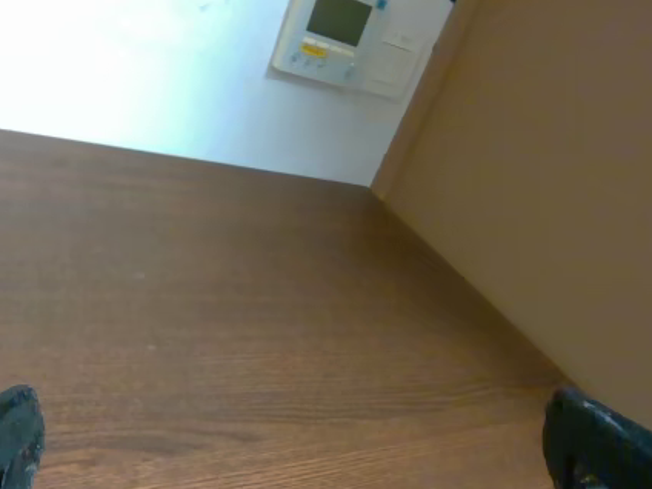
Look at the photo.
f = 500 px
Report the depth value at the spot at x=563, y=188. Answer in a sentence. The camera sees the spot at x=563, y=188 at a depth of 56.9 cm.
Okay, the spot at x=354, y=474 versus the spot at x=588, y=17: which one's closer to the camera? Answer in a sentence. In the depth comparison of the spot at x=354, y=474 and the spot at x=588, y=17, the closer one is the spot at x=354, y=474.
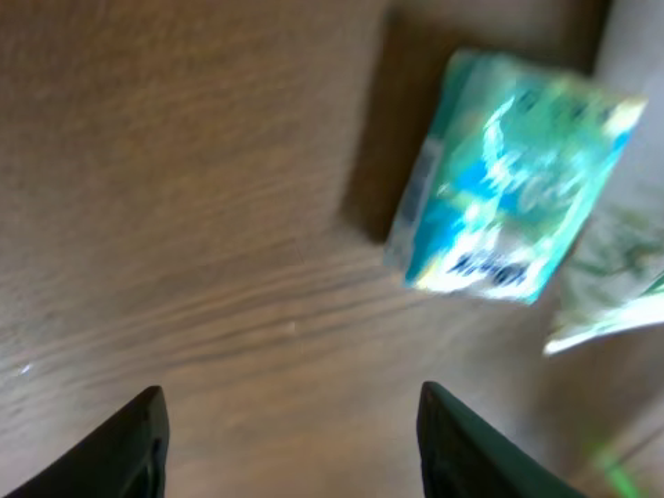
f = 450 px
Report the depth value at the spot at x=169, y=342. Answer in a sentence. The camera sees the spot at x=169, y=342 at a depth of 17.2 cm.
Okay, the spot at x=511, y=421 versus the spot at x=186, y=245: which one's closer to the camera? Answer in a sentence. In the depth comparison of the spot at x=511, y=421 and the spot at x=186, y=245, the closer one is the spot at x=186, y=245.
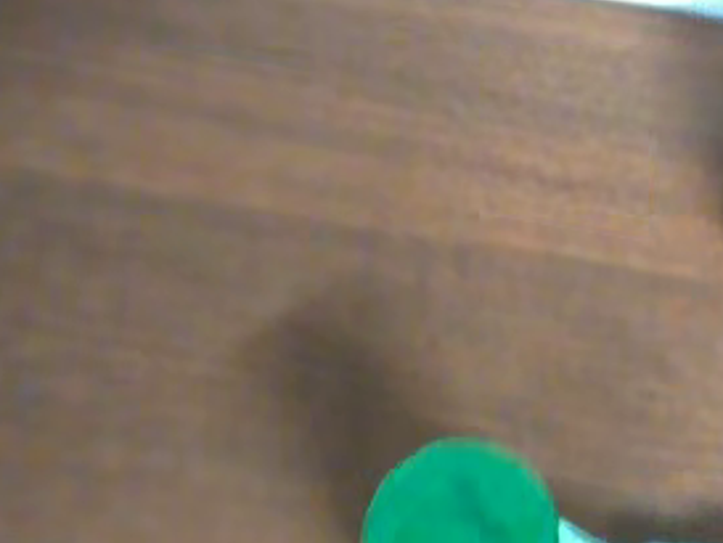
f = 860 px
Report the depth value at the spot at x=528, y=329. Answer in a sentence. The camera sees the spot at x=528, y=329 at a depth of 38.9 cm.
